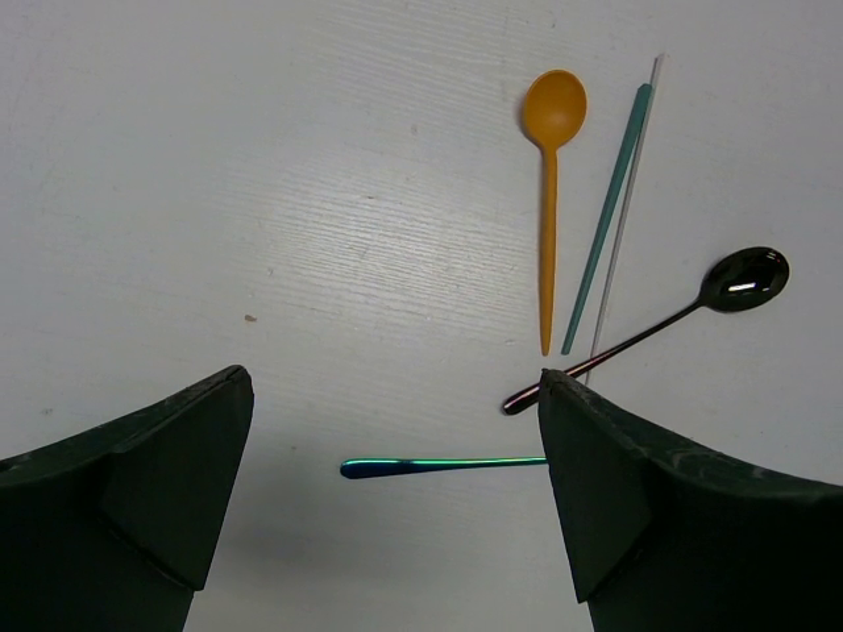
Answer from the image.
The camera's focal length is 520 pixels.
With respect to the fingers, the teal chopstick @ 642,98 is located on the right.
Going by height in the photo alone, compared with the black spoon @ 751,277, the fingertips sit lower.
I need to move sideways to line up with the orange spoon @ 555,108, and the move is 9.4 cm right.
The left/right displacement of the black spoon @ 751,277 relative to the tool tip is 22.3 cm right.
